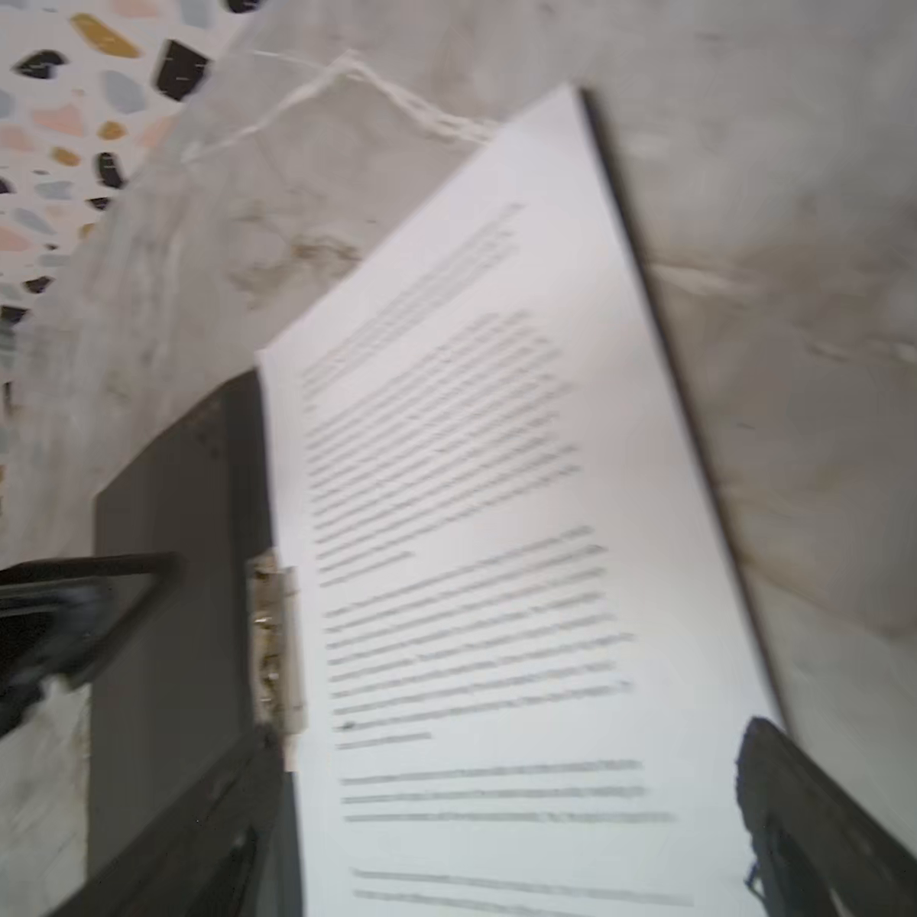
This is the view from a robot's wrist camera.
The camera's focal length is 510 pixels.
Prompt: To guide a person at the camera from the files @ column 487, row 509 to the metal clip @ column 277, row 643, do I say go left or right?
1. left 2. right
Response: 1. left

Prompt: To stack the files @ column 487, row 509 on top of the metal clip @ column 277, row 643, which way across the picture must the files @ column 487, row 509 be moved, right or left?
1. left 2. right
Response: 1. left

